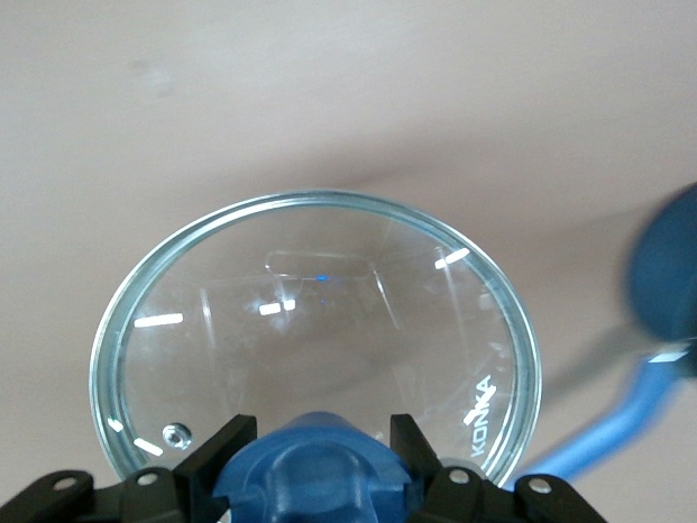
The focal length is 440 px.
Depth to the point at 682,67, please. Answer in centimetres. around 31.9 cm
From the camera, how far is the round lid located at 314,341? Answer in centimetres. around 28.8 cm
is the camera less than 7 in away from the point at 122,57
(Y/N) N
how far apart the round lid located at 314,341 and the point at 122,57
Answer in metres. around 0.237 m
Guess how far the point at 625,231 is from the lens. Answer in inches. around 14.2 in
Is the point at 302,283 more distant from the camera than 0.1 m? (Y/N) Y
